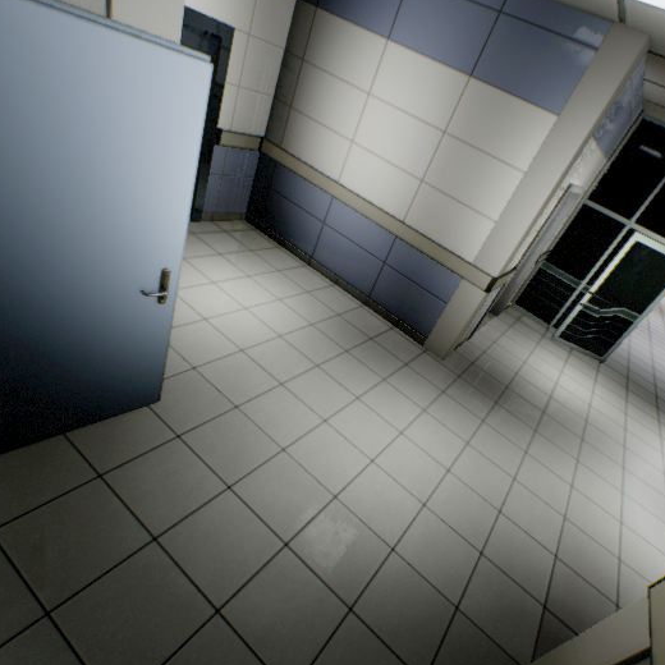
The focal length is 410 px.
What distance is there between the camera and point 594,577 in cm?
288

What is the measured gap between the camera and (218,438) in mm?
2814

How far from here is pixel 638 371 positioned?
7.11 m

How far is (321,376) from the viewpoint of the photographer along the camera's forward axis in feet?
12.4

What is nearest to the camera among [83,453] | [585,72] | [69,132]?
[69,132]

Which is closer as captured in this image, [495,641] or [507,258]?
[495,641]

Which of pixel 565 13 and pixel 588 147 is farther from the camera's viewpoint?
pixel 588 147

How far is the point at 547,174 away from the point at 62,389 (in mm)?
4134

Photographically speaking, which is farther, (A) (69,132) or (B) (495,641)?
(B) (495,641)

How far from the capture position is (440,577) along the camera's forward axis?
2.48 metres

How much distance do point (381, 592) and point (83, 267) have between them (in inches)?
91.4

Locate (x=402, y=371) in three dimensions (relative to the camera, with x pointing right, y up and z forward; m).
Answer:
(0.76, -0.43, 4.32)

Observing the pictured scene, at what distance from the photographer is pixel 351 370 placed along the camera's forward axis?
401 centimetres

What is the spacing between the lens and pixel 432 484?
3.12 m

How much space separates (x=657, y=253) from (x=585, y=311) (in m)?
1.23

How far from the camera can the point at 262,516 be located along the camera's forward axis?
8.01ft

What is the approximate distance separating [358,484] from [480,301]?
2525 mm

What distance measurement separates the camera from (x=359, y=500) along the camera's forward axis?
9.07ft

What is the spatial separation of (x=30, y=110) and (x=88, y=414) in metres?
1.63

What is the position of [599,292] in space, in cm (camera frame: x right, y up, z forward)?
(421, 62, 626)

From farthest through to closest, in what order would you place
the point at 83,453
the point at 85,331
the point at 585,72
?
the point at 585,72
the point at 83,453
the point at 85,331

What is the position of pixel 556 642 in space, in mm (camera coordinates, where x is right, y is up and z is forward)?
(1415, -1954, 2358)

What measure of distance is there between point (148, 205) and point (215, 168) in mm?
3649
